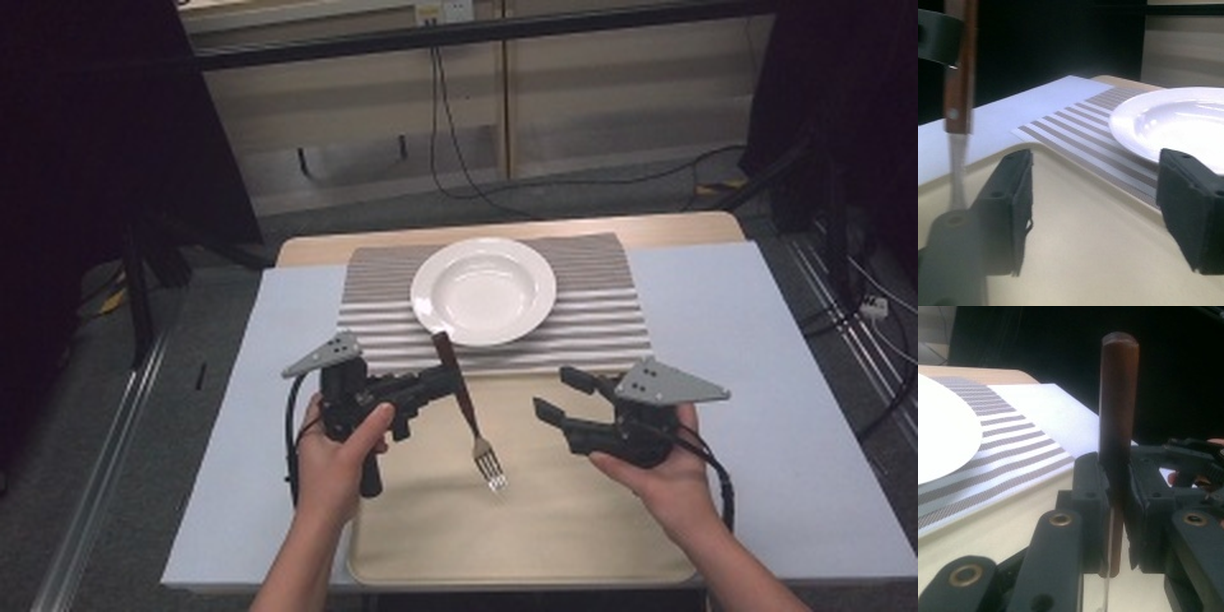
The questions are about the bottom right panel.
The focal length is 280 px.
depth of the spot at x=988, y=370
The spot at x=988, y=370 sits about 59.7 centimetres away.
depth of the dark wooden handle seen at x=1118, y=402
The dark wooden handle seen at x=1118, y=402 sits about 8.0 centimetres away.
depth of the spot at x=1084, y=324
The spot at x=1084, y=324 sits about 102.2 centimetres away.
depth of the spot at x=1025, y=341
The spot at x=1025, y=341 sits about 122.3 centimetres away.
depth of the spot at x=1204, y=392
The spot at x=1204, y=392 sits about 83.0 centimetres away.
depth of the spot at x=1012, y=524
The spot at x=1012, y=524 sits about 27.3 centimetres away.
